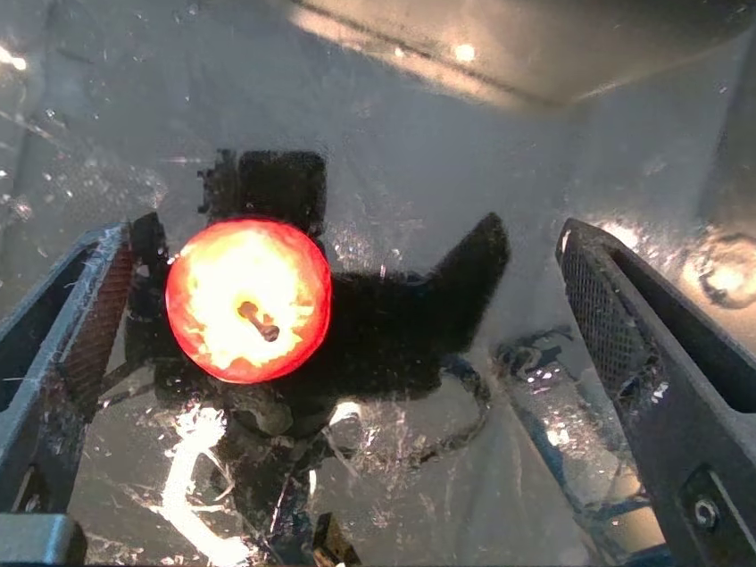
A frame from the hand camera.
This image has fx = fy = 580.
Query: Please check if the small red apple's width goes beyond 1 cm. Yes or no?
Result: yes
